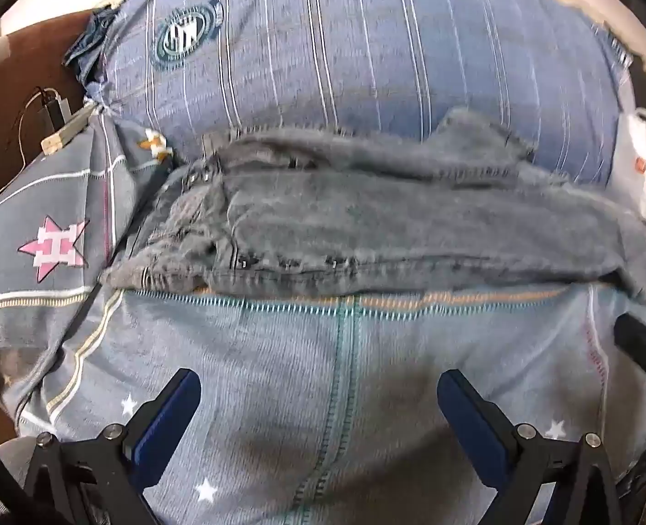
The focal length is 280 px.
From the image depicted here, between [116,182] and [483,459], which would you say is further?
[116,182]

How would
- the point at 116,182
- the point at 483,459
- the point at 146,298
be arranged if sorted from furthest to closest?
the point at 116,182 > the point at 146,298 > the point at 483,459

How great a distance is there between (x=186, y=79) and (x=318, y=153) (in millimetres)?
296

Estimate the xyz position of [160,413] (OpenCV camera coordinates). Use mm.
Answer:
(-51, 46, 68)

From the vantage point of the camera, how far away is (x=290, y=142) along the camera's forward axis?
243 millimetres

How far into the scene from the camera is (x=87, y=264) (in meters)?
0.254

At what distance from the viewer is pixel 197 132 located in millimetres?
386

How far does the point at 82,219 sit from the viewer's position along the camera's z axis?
0.255 m

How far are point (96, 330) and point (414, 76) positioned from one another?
491mm

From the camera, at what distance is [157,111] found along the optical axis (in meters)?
0.362

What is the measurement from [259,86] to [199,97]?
0.328 ft

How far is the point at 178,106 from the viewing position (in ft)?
1.181

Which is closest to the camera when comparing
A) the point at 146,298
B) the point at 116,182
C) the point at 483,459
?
the point at 483,459

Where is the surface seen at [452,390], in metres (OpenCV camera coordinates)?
(0.049, 0.046, 0.089)

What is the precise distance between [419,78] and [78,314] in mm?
518

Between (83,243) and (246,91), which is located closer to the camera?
(83,243)

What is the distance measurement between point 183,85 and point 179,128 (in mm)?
74

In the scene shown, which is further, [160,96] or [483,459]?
[160,96]

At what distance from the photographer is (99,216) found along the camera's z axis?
27.3 cm

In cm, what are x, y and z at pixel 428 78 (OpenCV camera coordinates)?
(14.3, -25.6, 30.6)

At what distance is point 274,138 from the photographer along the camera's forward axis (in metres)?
0.247

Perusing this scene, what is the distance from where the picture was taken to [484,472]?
0.185ft

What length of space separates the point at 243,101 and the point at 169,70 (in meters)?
0.148
